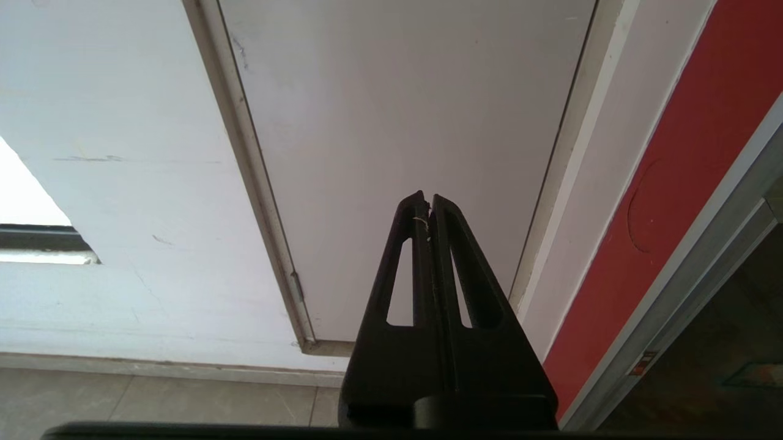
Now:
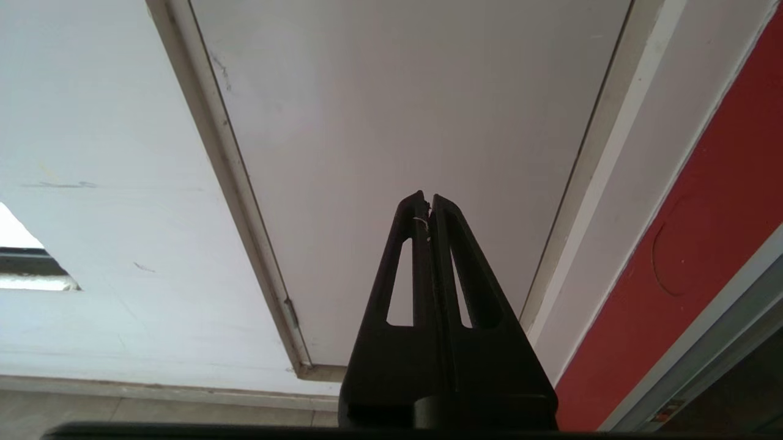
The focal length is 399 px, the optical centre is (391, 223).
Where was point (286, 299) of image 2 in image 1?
[293, 272]
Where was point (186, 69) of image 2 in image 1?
[209, 49]
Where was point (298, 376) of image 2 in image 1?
[303, 351]
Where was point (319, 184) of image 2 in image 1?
[325, 157]
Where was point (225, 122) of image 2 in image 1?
[241, 99]
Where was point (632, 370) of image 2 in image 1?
[612, 327]
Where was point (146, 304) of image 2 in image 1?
[161, 277]
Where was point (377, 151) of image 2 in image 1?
[378, 125]
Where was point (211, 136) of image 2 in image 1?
[229, 112]
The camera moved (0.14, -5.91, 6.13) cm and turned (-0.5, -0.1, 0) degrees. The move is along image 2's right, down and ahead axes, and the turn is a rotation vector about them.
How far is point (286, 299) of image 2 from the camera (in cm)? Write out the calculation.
In image 1: (293, 272)
Lens distortion: small
With the camera's turn undone = (293, 272) rotated by (0.5, 0.1, 0) degrees = (294, 268)
Disparity in y = 268 − 299 = -31 px
Pixels from centre = 268 − 223 = 45 px
Depth = (focal length × move down − pixels from centre × move ahead) ÷ disparity = (399 × (-5.91) − 45 × 6.13) ÷ (-31) = (-2358.09 − 275.85) ÷ (-31) = -2633.94 ÷ (-31) = 85.0 cm
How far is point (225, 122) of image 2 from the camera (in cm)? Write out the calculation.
In image 1: (241, 99)
Lens distortion: small
With the camera's turn undone = (241, 99) rotated by (0.5, 0.1, 0) degrees = (241, 95)
Disparity in y = 95 − 122 = -27 px
Pixels from centre = 95 − 223 = -128 px
Depth = (focal length × move down − pixels from centre × move ahead) ÷ disparity = (399 × (-5.91) − (-128) × 6.13) ÷ (-27) = (-2358.09 − (-784.64)) ÷ (-27) = -1573.45 ÷ (-27) = 58.3 cm
